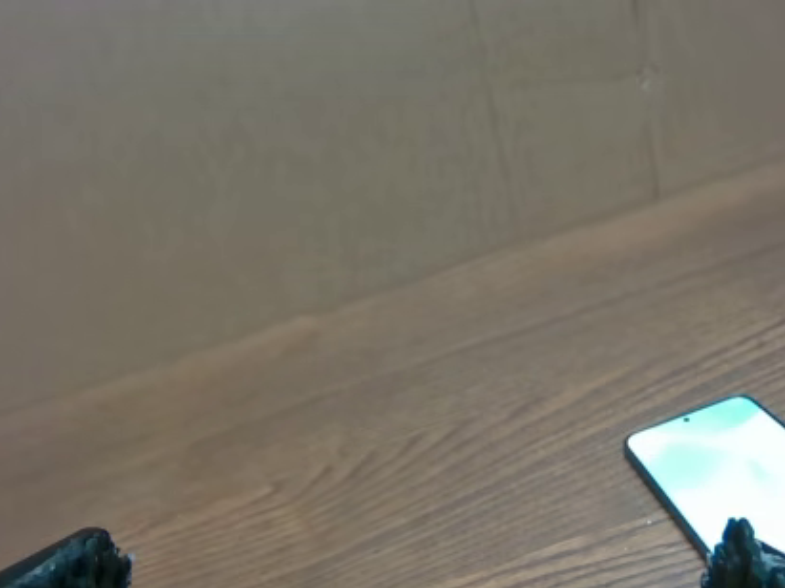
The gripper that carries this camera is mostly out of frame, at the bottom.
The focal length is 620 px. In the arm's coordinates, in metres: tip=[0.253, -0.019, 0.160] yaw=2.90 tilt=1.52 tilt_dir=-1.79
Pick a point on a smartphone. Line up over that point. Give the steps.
Smartphone: at (721, 459)
Spot straight below the gripper: below the picture
Gap right in the picture ≈ 0.112 m
Gap up in the picture ≈ 0.178 m
Picture right, in the arm's axes = (cos(yaw), sin(yaw)) = (cos(2.90), sin(2.90)) = (-0.971, 0.239)
Picture up, in the arm's axes = (-sin(yaw), cos(yaw)) = (-0.239, -0.971)
Move = gap right × picture right + gap up × picture up = 0.112 × (-0.971, 0.239) + 0.178 × (-0.239, -0.971) = (-0.151, -0.146) m
Goal = tip + move = (0.253, -0.019) + (-0.151, -0.146) = (0.102, -0.165) m
Length of the move = √((-0.151)² + (-0.146)²) = 0.210 m
Lined up before the move (within 0.02 m)? 0.210 ≥ 0.02, so no
